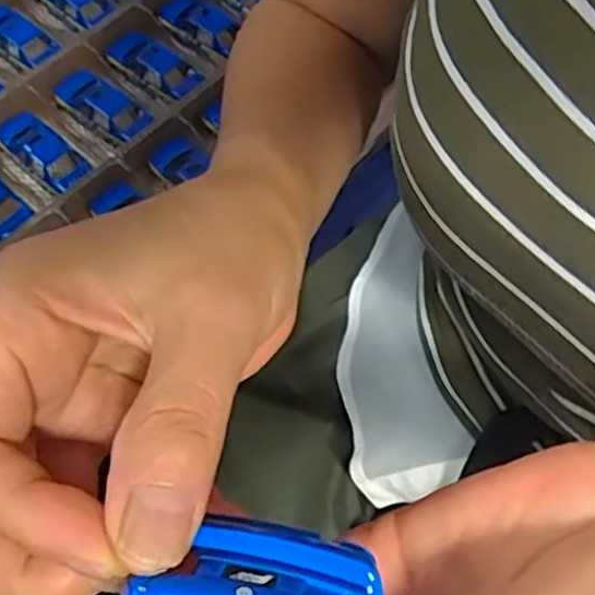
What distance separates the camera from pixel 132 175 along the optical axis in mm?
759

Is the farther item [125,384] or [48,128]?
[48,128]

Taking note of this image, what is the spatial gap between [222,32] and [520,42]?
0.69m

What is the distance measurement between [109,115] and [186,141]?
0.309ft

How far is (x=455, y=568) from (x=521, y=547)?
0.02 m

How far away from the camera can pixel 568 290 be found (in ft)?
0.75

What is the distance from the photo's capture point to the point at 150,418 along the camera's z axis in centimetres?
13.8

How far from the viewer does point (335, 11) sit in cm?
34.8

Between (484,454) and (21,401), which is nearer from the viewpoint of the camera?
(21,401)

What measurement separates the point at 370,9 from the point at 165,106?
472 millimetres

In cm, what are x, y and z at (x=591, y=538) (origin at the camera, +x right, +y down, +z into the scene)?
(5.9, 4.8, 14.9)

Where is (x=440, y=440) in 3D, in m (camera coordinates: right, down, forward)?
(0.072, 0.072, 0.372)

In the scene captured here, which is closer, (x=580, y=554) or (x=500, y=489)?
(x=580, y=554)

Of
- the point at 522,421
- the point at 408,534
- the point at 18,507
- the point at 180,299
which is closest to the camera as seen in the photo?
the point at 18,507

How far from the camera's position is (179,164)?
76.1 centimetres

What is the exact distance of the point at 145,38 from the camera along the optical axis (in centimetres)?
83.9

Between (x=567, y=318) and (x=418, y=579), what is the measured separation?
0.337ft

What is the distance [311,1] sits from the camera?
0.35m

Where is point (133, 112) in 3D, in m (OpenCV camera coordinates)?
(-0.179, -0.202, 0.806)

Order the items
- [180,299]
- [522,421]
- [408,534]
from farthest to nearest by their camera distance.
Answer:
[522,421]
[408,534]
[180,299]

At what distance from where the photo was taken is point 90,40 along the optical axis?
817mm

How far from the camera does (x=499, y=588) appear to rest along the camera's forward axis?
0.528ft

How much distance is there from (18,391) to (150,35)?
0.78 meters
